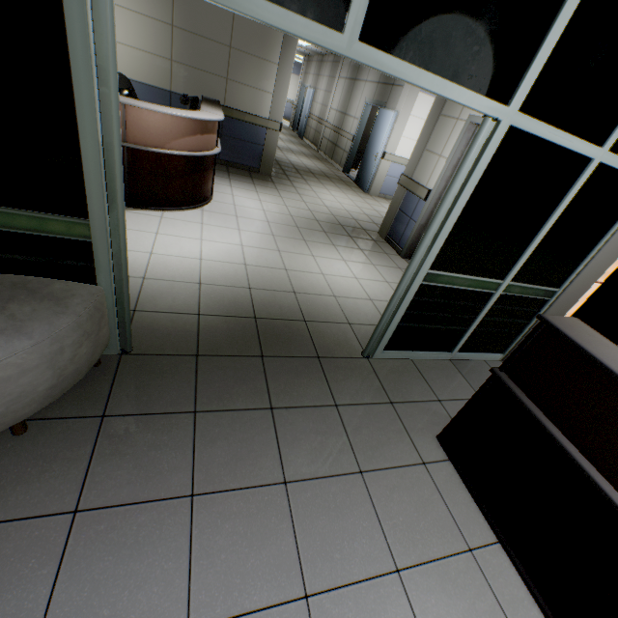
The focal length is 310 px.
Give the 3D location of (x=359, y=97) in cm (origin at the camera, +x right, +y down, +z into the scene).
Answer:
(162, -676, 985)

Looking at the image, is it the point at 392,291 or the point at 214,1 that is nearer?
the point at 214,1

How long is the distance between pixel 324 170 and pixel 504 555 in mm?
10146

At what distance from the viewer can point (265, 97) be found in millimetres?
6441

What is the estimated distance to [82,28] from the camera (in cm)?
119

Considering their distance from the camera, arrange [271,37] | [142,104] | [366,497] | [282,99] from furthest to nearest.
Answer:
1. [282,99]
2. [271,37]
3. [142,104]
4. [366,497]

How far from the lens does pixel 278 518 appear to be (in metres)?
1.62

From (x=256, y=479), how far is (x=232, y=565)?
40 cm

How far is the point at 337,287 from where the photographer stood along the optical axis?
3.85 metres

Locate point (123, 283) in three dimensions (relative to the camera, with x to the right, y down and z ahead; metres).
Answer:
(-1.12, -0.15, 1.87)

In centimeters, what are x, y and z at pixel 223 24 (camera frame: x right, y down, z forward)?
(-155, -517, 562)

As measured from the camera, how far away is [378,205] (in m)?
8.12

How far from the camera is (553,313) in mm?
3160

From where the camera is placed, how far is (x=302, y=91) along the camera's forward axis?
52.2 feet

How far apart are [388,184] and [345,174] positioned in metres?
2.13

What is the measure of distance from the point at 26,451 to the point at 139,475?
1.84ft

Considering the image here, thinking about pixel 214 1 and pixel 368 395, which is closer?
pixel 214 1

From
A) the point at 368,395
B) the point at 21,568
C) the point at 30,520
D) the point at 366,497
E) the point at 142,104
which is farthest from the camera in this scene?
the point at 142,104

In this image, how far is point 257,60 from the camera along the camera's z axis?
19.8ft

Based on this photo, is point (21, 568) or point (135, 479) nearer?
point (21, 568)

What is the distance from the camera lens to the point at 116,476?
157 centimetres

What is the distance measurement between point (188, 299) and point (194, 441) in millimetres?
1415

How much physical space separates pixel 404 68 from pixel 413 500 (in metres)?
2.41
